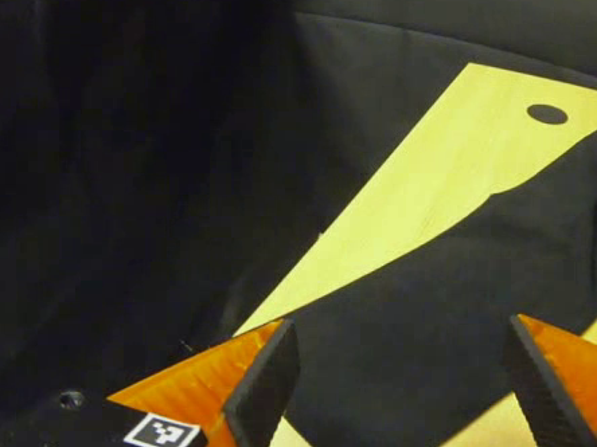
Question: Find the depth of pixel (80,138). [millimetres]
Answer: 442 millimeters

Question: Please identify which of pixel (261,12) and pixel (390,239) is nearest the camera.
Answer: pixel (390,239)

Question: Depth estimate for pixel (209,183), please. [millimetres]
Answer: 721 millimeters

